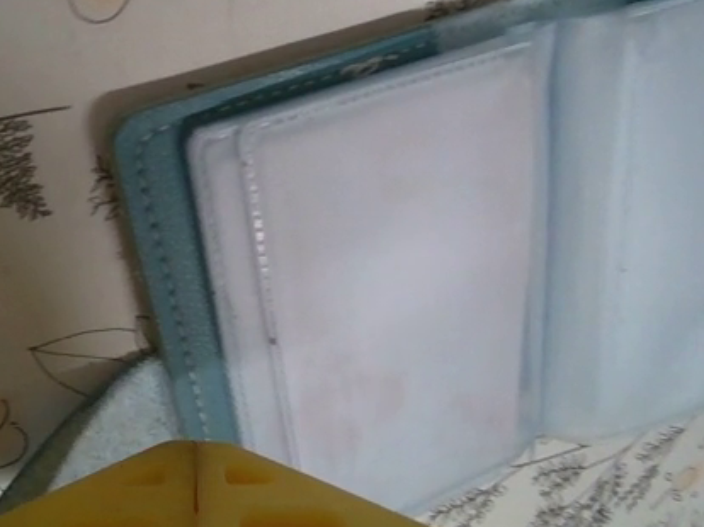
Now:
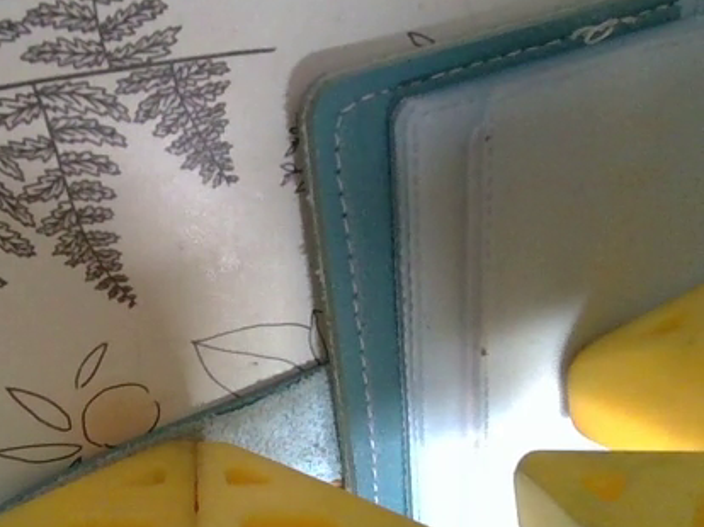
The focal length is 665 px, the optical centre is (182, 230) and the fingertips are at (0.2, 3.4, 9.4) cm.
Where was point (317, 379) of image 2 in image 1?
[151, 364]
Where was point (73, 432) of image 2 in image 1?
out of view
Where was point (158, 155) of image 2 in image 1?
out of view
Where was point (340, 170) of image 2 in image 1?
[145, 189]
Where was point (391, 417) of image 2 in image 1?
[217, 392]
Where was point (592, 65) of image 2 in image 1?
[359, 95]
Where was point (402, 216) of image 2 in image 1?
[203, 224]
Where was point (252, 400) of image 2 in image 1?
[97, 391]
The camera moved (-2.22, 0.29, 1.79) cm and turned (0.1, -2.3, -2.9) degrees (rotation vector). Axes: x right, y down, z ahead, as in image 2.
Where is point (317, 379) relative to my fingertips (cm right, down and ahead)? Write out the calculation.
Same point in image 1: (151, 364)
Lens distortion: small
Corrected for the turn = (151, 364) rotated by (-0.1, 2.3, 2.9) degrees = (171, 364)
Shift in x = 171 - 317 = -146 px
Pixels from centre = 171 - 182 = -11 px
Depth = (focal length * move right - pixels from centre * move ahead) / shift = (665 * (-2.22) - (-11) * 1.79) / (-146) = (-1476.3 - (-19.69)) / (-146) = -1456.61 / (-146) = 10.0 cm
Right of the camera = (x - centre x) * depth / focal length = (317 - 182) * 10.0 / 665 = 2.0 cm
Down from the camera = (y - centre y) * depth / focal length = (379 - 230) * 10.0 / 665 = 2.2 cm
Offset = (right, down, depth) - fingertips = (2.0, 2.2, 10.0) - (0.2, 3.4, 9.4) = (1.8, -1.2, 0.6) cm
Between the fingers? maybe
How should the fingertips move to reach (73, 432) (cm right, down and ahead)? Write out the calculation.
Same point in image 1: out of view, so can't triangulate
Estimated depth ~ 8.7 cm
Right of the camera = (x - centre x) * depth / focal length = (73 - 182) * 8.7 / 665 = -1.4 cm
Down from the camera = (y - centre y) * depth / focal length = (432 - 230) * 8.7 / 665 = 2.6 cm
Offset = (right, down, depth) - fingertips = (-1.4, 2.6, 8.7) - (0.2, 3.4, 9.4) = (-1.6, -0.8, -0.7) cm
Between the fingers? maybe
